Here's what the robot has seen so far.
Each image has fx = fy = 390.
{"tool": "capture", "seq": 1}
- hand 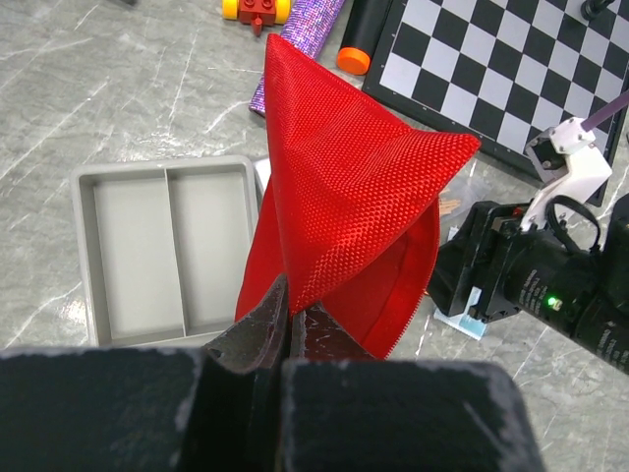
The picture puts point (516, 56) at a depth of 0.418 m.
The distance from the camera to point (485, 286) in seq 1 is 0.300 m.
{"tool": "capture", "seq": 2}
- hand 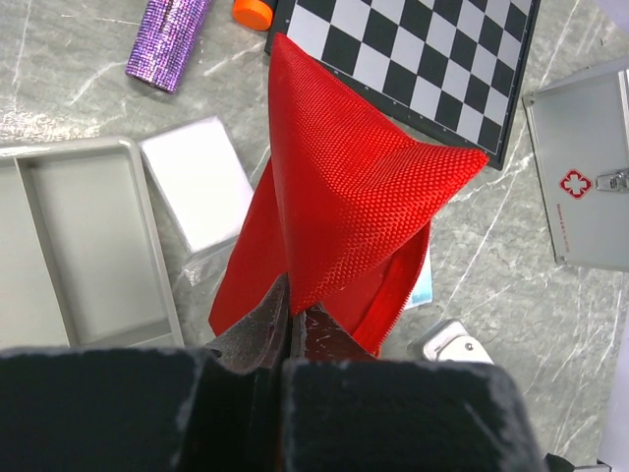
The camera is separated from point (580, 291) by 0.603 m.
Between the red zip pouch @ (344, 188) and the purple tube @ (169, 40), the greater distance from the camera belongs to the purple tube.
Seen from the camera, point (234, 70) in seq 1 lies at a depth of 0.363 m.
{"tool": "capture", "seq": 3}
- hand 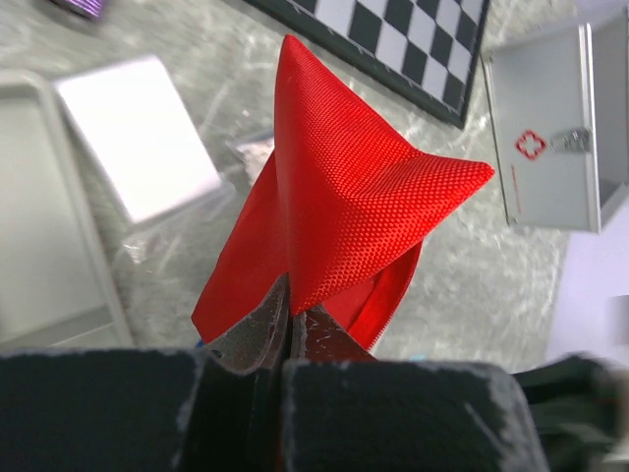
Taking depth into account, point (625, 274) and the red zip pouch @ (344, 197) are 0.800 m apart.
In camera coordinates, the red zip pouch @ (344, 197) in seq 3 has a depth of 0.113 m.
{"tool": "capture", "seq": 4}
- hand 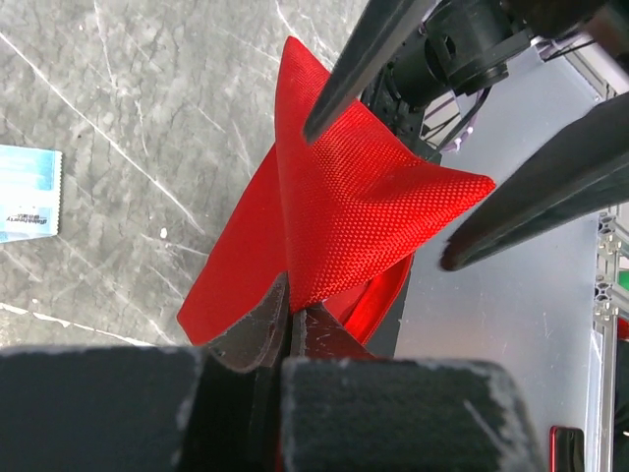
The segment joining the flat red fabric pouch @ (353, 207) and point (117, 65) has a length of 0.287 m.
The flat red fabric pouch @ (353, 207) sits 0.114 m from the camera.
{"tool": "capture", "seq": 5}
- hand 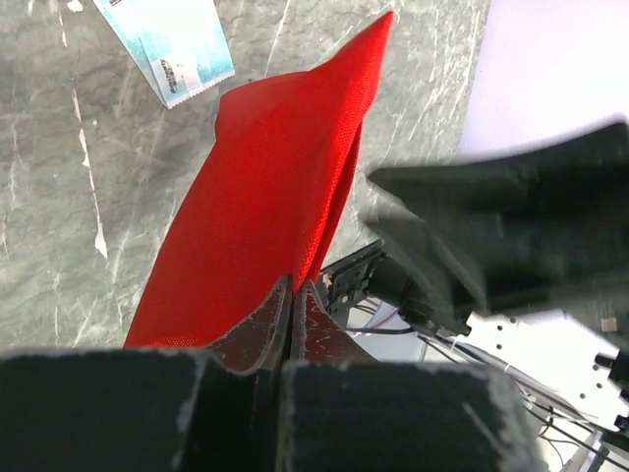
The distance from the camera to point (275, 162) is 0.165 m.
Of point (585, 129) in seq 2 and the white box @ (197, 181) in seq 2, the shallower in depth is the white box @ (197, 181) in seq 2.
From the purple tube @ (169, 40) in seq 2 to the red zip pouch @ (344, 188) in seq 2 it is 0.230 m.
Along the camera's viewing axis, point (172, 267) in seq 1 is 0.344 m out.
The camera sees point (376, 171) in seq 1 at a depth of 0.105 m.
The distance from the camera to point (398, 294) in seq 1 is 0.198 m.
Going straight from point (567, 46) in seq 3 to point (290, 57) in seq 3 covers 0.402 m.
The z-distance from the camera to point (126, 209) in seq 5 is 0.263 m.
